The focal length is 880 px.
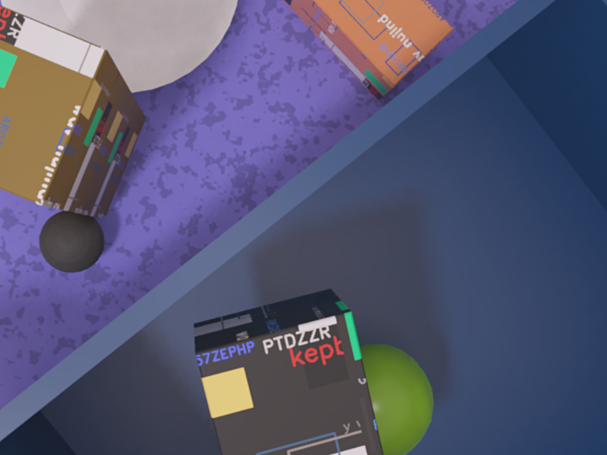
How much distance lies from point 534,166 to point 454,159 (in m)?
0.056

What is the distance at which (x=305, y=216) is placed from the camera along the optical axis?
58.4cm

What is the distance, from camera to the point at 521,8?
428mm

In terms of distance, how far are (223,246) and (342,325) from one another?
0.073m

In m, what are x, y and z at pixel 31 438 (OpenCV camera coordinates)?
(-0.159, 0.123, 0.513)

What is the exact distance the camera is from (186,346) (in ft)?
1.886

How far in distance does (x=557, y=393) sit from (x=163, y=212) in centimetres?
29.3

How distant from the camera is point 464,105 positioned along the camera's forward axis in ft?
1.955

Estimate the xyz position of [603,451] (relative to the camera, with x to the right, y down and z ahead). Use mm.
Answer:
(205, 153, 601)

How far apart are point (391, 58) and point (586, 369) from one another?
252mm

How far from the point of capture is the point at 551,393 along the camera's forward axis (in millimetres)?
598

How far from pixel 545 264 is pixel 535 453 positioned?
0.419 feet

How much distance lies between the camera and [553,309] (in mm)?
599

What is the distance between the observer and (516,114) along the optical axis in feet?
1.966

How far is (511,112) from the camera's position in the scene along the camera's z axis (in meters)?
0.599

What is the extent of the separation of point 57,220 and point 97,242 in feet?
0.090

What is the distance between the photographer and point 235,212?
582mm

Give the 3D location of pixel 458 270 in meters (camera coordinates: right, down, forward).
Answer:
(0.105, 0.029, 0.593)
